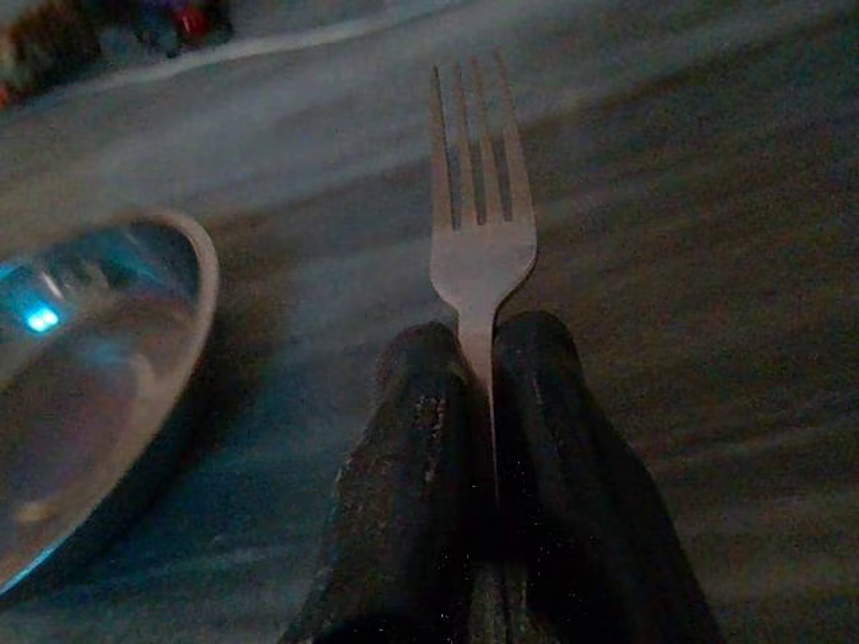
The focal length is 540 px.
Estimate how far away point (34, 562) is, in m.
0.12
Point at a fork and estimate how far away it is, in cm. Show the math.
Pixel: (481, 255)
Edge pixels: (431, 278), (525, 278)
Apparent span = 525 - 431 = 94 px
Real span: about 2.1 cm
Depth = focal length * real span / apparent span = 540 * 2.1 / 94 = 12.1 cm
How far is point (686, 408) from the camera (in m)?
0.11
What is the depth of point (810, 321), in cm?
11.2
